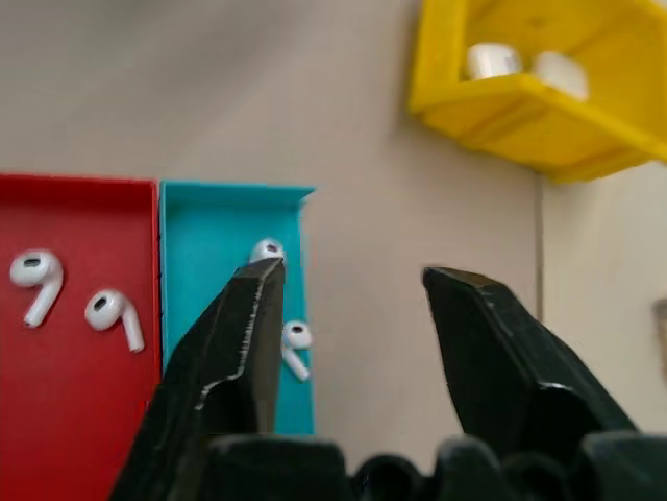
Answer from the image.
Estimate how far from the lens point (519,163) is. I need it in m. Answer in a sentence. It's roughly 0.306 m from the lens.
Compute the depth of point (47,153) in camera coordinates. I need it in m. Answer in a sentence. It's about 0.180 m away.
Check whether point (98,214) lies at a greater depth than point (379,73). no
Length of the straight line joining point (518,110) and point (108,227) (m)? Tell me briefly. roughly 0.234 m
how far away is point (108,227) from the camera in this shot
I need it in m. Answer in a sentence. Point (108,227) sits about 0.182 m away.
